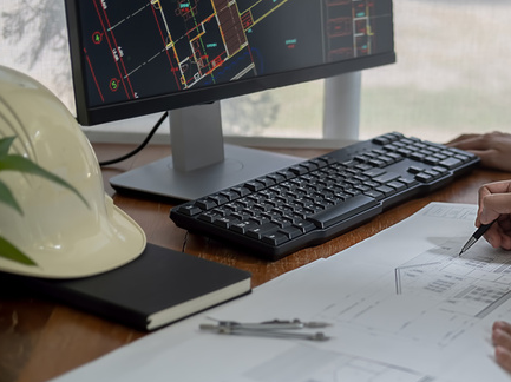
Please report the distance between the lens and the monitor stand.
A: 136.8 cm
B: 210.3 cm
A
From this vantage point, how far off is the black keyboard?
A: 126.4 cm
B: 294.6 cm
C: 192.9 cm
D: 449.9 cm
A
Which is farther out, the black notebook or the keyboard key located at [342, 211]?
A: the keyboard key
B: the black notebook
A
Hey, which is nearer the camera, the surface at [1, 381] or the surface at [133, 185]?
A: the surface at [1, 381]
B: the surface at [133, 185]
A
